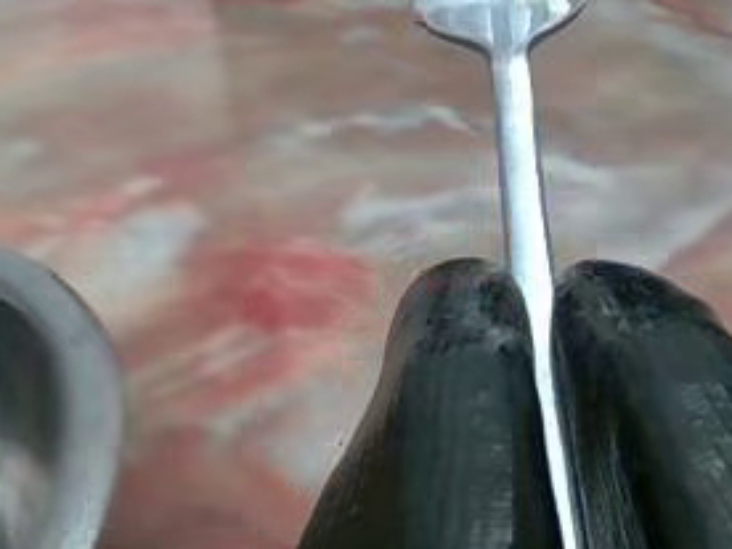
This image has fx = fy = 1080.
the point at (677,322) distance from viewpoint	7.9 centimeters
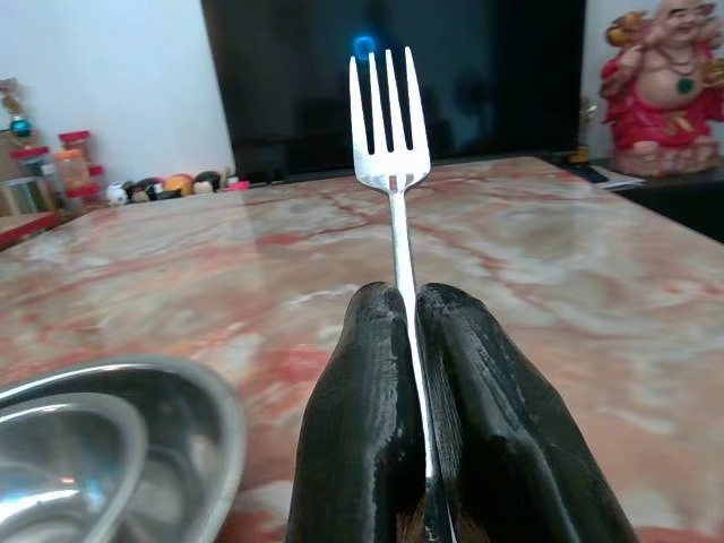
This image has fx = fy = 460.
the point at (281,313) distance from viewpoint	37.2 centimeters
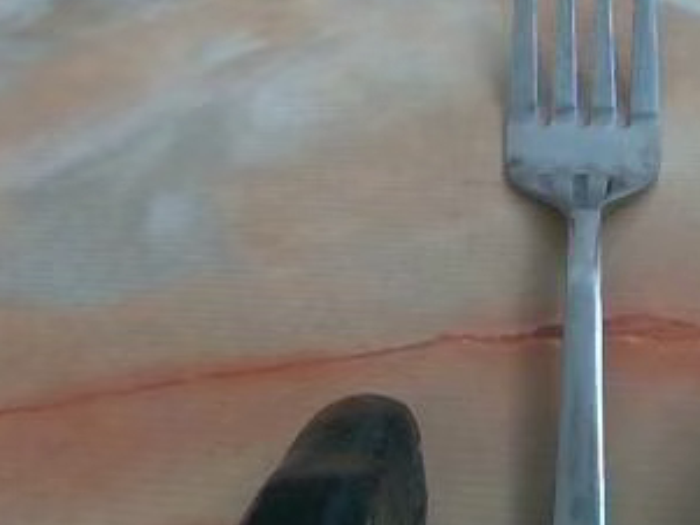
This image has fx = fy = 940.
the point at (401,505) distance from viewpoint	8.9 centimeters
